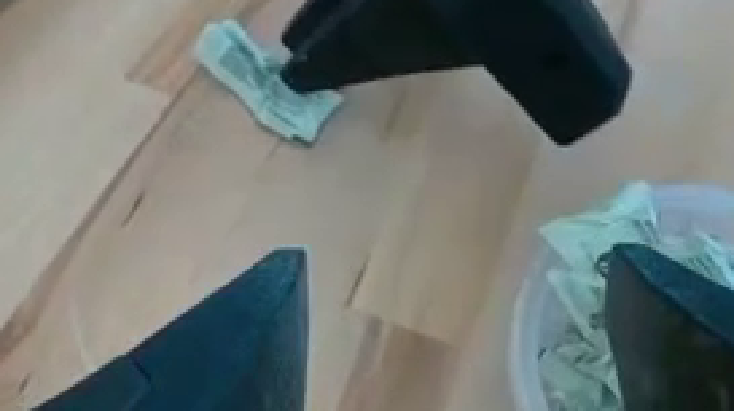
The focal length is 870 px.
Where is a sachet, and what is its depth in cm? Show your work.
Pixel: (248, 73)
Edges: (242, 105), (284, 52)
Apparent span = sqrt((284 - 242)**2 + (105 - 52)**2) = 68 px
Physical span ~ 2.5 cm
Distance = focal length * physical span / apparent span = 870 * 2.5 / 68 = 32.0 cm
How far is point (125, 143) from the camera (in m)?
0.305
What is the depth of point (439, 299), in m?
0.271
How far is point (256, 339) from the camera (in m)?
0.079
